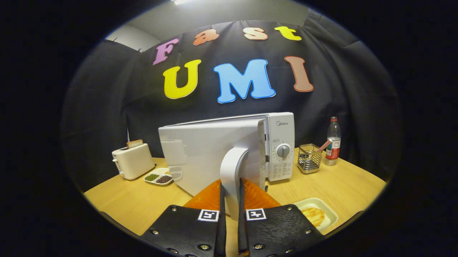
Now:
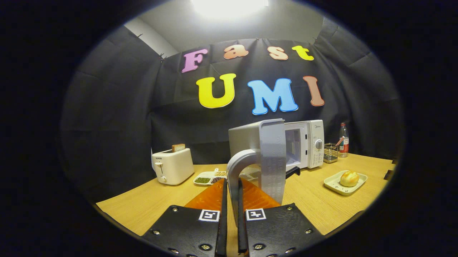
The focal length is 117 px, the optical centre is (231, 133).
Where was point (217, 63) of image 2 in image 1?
[186, 51]
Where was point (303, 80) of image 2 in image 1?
[285, 60]
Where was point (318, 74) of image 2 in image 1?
[306, 55]
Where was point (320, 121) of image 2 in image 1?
[289, 115]
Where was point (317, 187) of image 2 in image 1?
hidden
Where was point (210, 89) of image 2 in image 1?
[175, 79]
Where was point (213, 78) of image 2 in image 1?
[178, 67]
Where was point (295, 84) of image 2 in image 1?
[273, 66]
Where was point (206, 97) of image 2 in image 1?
[170, 87]
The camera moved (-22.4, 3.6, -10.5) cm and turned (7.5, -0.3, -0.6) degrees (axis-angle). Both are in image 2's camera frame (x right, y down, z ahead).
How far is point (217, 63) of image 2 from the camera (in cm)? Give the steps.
Match in image 1: (186, 51)
Lens distortion: too large to triangulate
Depth by eye ~ 83.1 cm
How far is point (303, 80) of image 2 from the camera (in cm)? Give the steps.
Match in image 1: (285, 60)
Lens distortion: too large to triangulate
Depth by eye ~ 71.9 cm
